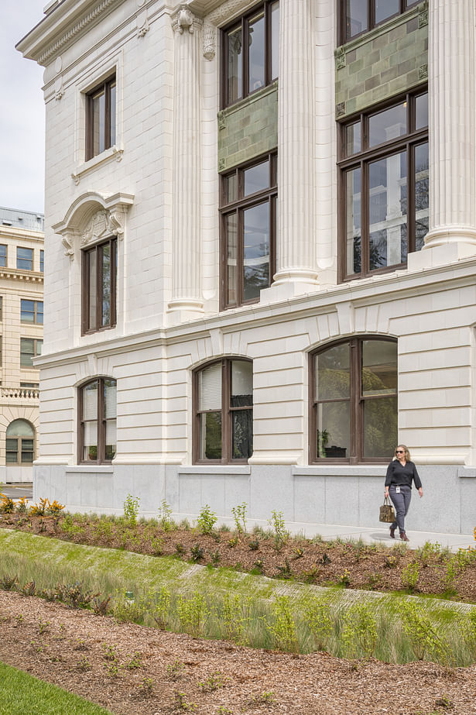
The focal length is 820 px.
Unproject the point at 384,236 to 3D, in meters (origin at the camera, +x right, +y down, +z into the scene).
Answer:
(3.62, -2.99, 20.31)

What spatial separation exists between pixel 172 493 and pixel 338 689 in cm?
1888

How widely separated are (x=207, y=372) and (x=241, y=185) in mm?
5798

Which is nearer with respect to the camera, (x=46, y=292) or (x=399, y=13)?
(x=399, y=13)

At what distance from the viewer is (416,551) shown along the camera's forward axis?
12758 mm

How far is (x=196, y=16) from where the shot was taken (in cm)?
2644

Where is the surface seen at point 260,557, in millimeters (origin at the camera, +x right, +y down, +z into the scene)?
(358, 3184, 13094)

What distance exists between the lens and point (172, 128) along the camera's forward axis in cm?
2662

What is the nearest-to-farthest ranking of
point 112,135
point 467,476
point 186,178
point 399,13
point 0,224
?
point 467,476
point 399,13
point 186,178
point 112,135
point 0,224

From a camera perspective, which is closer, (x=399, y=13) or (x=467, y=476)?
(x=467, y=476)

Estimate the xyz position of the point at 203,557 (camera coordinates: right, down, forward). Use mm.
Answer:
(-569, 3338, 13727)

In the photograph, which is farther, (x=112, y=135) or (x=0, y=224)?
(x=0, y=224)

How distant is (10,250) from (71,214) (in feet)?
133

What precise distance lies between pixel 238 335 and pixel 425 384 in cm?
687

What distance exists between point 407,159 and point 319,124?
141 inches

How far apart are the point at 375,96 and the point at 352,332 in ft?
19.6

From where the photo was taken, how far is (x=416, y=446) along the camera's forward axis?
709 inches

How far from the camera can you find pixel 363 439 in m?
19.8

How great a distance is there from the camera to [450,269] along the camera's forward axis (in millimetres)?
17375

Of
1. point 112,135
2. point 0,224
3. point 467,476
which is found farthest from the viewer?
point 0,224

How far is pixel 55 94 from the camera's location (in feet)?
111

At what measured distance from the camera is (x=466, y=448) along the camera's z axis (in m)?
17.0

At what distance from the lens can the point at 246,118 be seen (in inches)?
977
